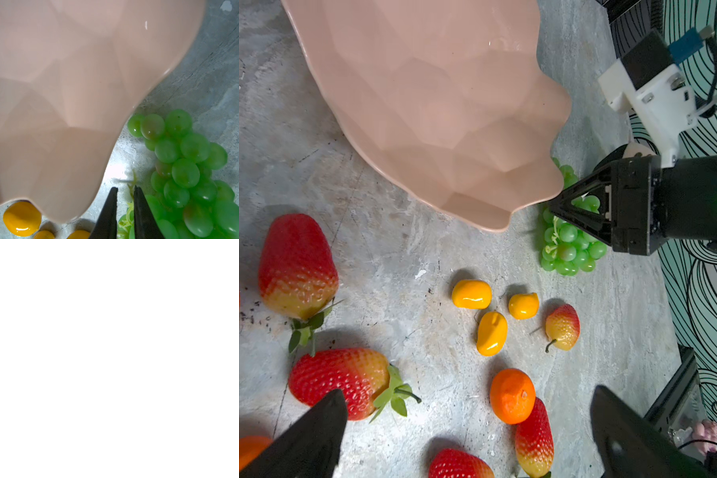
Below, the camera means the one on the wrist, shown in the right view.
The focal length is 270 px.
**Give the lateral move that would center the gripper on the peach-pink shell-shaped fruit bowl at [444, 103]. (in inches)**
Something like 0.9 in left.

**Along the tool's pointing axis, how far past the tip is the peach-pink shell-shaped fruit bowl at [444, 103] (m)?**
It's 0.229 m.

